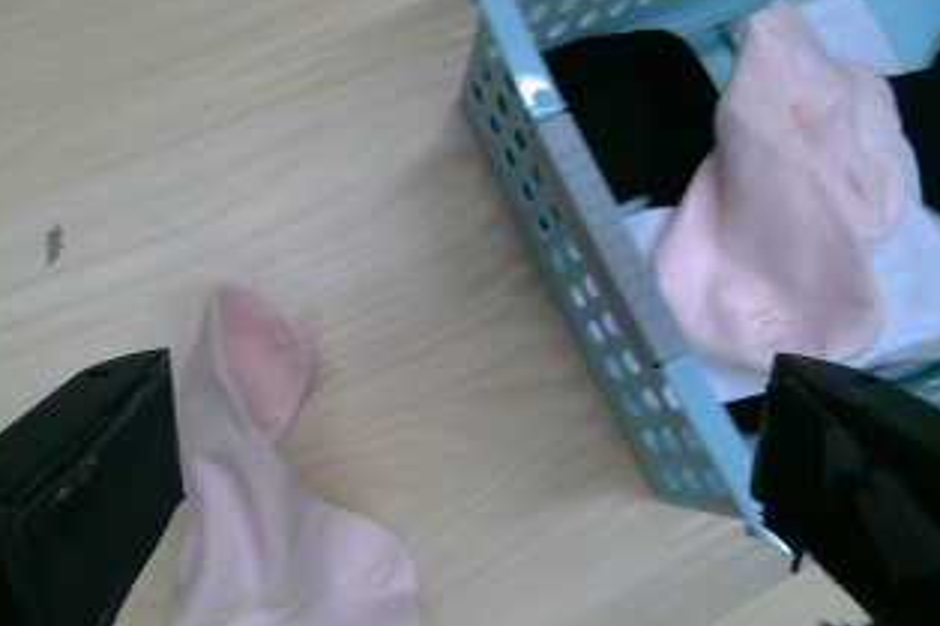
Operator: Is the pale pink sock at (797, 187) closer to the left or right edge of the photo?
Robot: right
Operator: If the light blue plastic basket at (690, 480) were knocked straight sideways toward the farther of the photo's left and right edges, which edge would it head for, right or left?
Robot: left
